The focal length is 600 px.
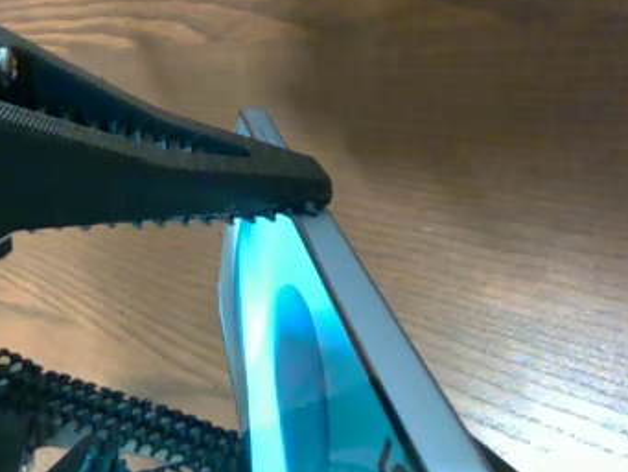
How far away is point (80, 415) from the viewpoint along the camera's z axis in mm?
145

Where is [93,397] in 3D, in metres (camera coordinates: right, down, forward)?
(-0.059, 0.043, 0.151)

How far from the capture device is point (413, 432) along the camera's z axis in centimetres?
6.2

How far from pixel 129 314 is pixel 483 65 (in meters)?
0.233

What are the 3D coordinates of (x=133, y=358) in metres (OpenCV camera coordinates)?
(-0.107, 0.072, 0.342)

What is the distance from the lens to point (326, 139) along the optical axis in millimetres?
279

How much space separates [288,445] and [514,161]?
16.0cm

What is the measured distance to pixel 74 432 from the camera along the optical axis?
0.143 m

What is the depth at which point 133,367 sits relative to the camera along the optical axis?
0.341m

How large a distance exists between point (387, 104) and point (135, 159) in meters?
0.196

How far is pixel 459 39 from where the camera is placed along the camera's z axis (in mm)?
248

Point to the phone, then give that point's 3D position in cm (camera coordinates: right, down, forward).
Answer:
[295,388], at (-0.3, 2.7, 10.6)

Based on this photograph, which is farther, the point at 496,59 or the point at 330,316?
the point at 496,59

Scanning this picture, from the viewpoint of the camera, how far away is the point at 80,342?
37.4cm

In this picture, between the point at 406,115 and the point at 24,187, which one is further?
the point at 406,115

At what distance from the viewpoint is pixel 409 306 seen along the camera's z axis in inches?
9.83

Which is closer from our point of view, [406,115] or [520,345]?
[520,345]

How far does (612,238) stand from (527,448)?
0.079 m
